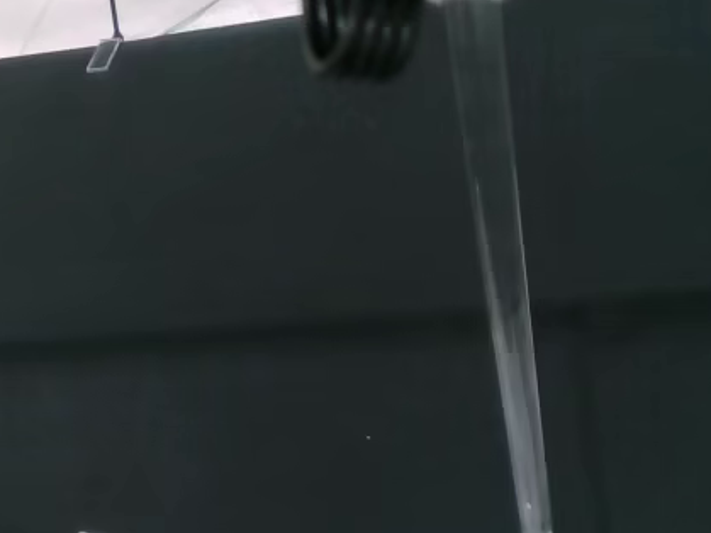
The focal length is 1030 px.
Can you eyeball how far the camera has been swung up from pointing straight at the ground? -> 47°.
